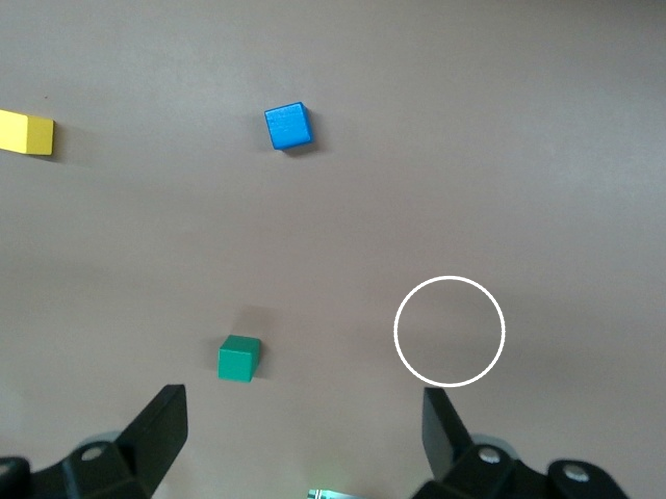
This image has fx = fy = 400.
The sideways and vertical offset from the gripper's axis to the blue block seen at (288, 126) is 0.044 meters to the left and 0.175 meters up.
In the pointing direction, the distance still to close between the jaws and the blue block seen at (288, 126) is 0.360 meters.
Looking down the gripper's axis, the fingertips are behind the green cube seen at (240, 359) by 0.376 meters.
